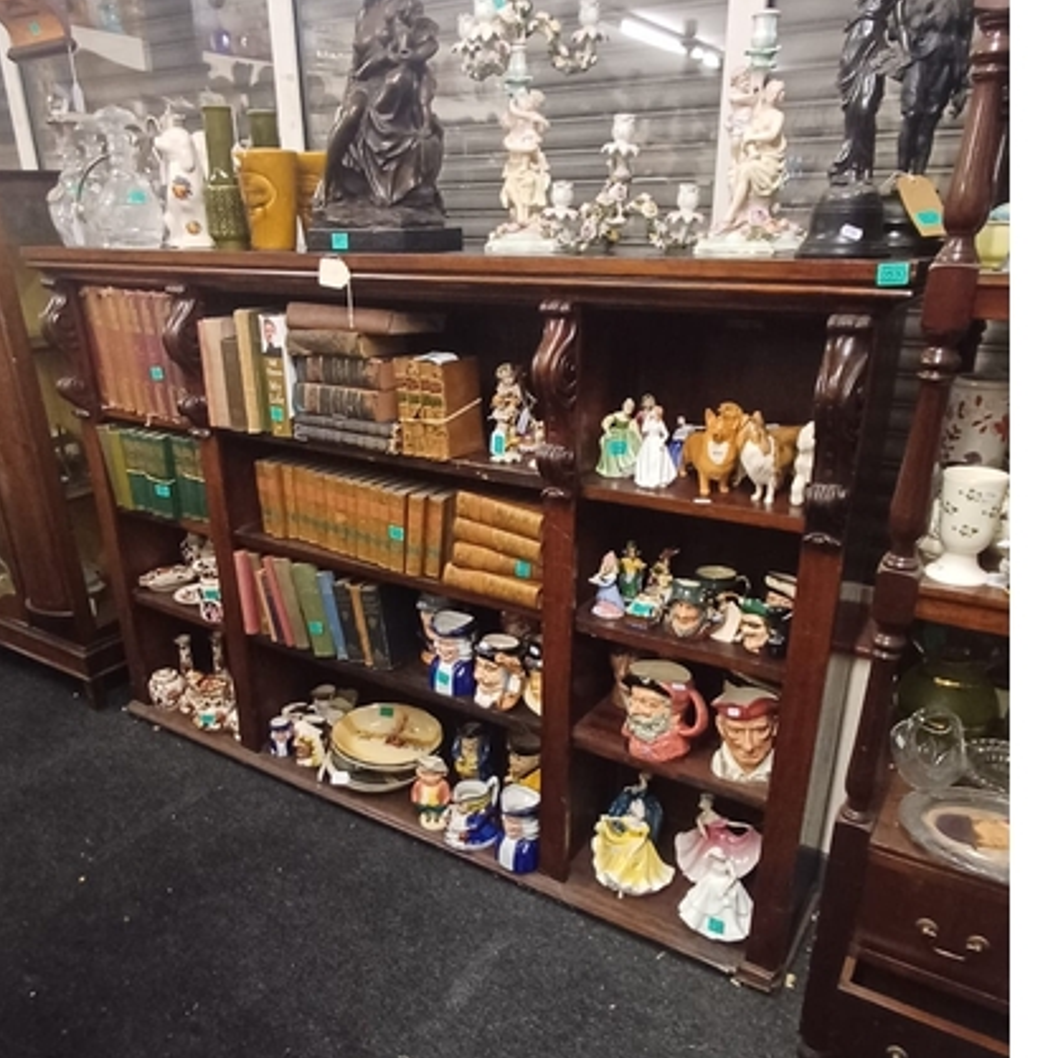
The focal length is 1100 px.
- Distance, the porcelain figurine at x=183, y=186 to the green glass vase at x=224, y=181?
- 0.11m
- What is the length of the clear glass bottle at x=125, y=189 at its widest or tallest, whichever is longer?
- 0.28m
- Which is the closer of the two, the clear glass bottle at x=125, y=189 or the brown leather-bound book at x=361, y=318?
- The brown leather-bound book
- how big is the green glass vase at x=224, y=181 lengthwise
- 0.25m
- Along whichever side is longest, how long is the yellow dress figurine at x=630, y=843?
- 0.21m
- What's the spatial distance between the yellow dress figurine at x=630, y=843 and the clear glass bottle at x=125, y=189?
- 1.55m
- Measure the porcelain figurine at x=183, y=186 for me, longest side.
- 0.25m
